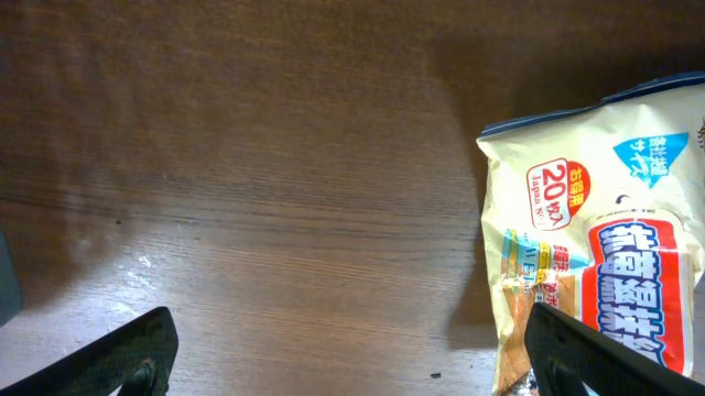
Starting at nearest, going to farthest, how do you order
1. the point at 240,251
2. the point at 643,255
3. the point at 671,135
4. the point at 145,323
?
the point at 145,323 < the point at 671,135 < the point at 643,255 < the point at 240,251

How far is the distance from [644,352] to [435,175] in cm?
14.4

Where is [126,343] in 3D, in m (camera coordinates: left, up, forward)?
(0.048, -0.030, 0.074)

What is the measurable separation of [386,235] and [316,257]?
1.94 inches

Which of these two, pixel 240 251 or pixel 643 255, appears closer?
pixel 643 255

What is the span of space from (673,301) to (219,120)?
0.262 metres

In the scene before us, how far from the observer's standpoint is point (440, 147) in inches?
8.26

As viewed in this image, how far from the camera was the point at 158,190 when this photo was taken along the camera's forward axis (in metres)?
0.227

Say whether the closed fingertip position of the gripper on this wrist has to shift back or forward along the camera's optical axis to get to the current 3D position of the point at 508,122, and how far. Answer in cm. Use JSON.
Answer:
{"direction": "forward", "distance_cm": 7.4}

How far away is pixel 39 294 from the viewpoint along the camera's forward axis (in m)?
0.261

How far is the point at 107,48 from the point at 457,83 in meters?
0.194

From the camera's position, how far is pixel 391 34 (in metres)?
0.188

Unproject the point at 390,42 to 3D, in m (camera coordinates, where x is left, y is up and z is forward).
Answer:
(-0.019, 0.084, 0.190)

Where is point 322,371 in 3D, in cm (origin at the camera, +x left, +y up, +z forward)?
(2.5, -13.5, 28.0)

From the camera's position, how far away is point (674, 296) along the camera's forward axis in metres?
0.180

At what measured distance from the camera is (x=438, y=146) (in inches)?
8.26

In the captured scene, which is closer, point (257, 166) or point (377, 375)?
point (257, 166)

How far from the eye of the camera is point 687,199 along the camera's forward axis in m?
0.171

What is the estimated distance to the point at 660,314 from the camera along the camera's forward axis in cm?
18.3

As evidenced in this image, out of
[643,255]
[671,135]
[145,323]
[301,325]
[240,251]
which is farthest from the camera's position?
[301,325]

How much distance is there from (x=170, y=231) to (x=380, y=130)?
15.4cm

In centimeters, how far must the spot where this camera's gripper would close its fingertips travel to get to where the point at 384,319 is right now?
17.3

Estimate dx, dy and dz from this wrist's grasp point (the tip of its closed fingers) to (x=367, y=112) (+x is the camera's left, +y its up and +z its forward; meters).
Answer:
(-0.009, 0.083, 0.109)

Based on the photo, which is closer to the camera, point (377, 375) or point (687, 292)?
point (687, 292)

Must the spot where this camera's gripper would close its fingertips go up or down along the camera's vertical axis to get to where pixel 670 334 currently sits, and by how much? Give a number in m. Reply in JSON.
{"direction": "down", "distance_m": 0.035}

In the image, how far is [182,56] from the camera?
19.6 cm

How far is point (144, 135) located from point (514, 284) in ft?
0.786
